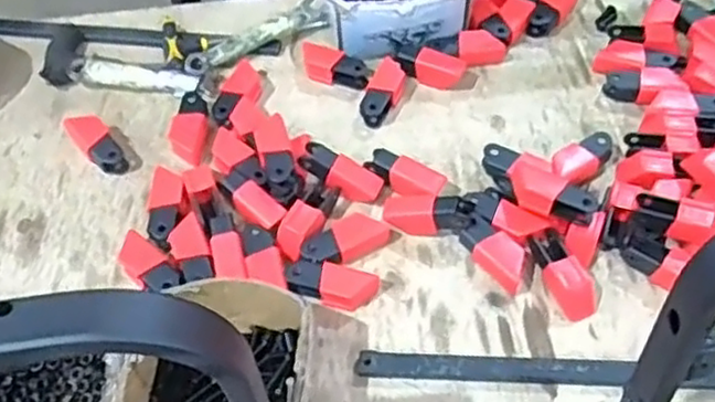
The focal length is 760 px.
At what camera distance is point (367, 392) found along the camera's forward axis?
0.671 metres

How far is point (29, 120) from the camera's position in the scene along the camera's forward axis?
0.875 meters

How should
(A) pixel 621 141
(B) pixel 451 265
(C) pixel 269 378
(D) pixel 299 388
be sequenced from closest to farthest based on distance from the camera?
(D) pixel 299 388 → (C) pixel 269 378 → (B) pixel 451 265 → (A) pixel 621 141

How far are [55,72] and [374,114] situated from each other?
1.262ft

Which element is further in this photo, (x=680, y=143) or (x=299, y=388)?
(x=680, y=143)

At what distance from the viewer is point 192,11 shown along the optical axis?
0.969 metres

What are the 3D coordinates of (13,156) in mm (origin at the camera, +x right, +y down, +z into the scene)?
(-384, -50, 845)

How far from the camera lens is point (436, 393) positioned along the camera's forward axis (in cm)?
67.2

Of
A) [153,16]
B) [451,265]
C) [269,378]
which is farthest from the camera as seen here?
[153,16]

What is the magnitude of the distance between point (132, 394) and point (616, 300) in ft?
1.478

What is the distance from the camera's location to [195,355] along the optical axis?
388 mm

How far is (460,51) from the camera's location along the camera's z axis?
0.908 m

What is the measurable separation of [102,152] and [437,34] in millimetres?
406

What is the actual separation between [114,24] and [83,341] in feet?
2.378

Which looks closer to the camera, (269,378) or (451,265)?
(269,378)

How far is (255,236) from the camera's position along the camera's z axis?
747 millimetres

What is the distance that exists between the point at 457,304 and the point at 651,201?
0.708ft

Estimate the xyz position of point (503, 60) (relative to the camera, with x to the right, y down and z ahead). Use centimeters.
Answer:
(17.8, -17.1, 91.8)

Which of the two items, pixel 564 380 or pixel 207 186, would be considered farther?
pixel 207 186

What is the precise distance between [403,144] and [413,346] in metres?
0.244

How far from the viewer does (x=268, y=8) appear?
0.980 meters

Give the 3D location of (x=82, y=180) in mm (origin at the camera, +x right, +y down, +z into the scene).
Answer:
(-298, -22, 820)

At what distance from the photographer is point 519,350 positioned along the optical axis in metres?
0.689
